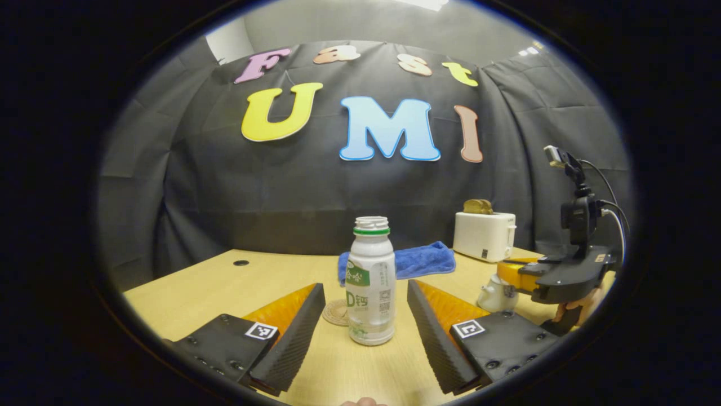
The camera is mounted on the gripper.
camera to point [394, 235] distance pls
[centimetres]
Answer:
Its depth is about 63.4 cm.
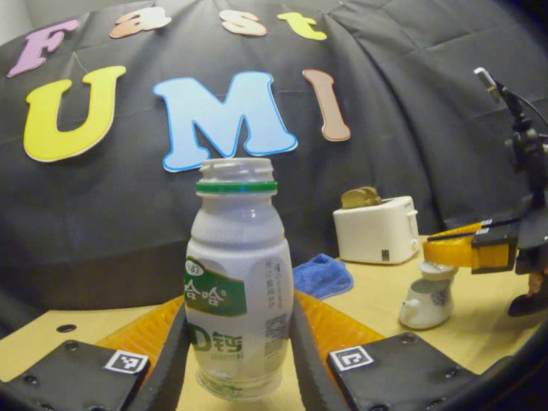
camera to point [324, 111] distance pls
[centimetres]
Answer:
Its depth is about 74.4 cm.
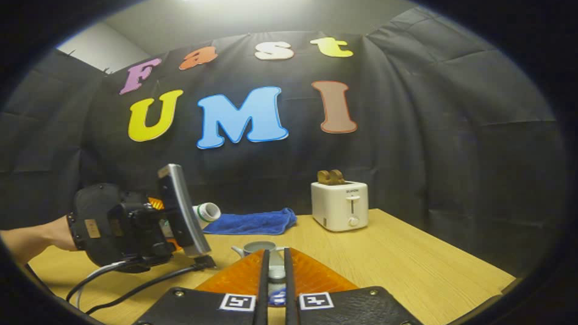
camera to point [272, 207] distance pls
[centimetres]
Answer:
Its depth is about 74.0 cm.
